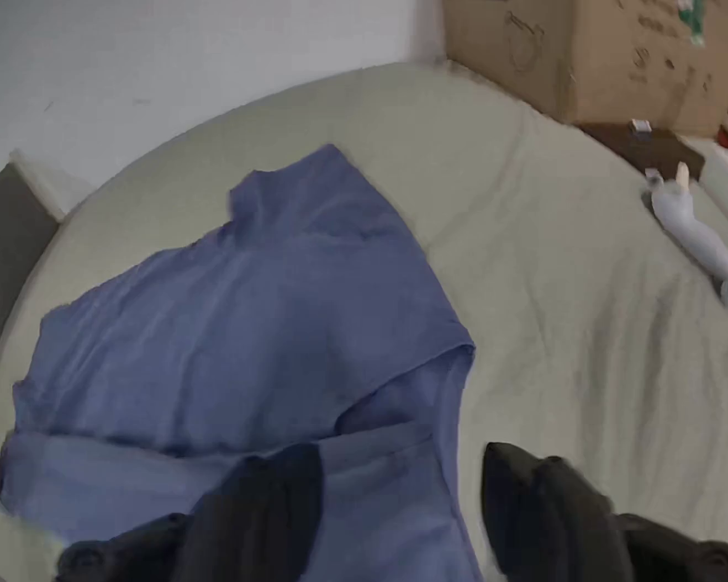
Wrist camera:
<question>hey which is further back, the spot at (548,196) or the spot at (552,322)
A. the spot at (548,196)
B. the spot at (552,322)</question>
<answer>A</answer>
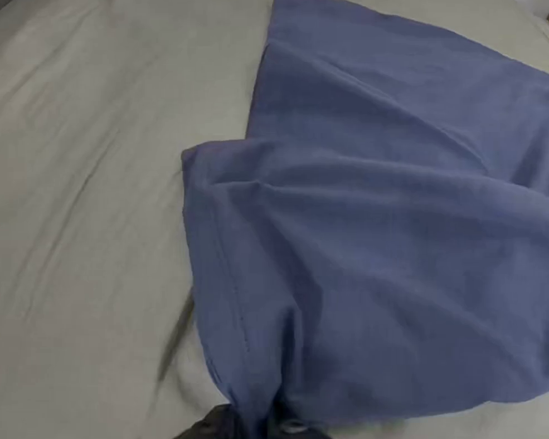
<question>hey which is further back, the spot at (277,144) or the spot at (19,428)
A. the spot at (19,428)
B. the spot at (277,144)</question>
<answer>B</answer>
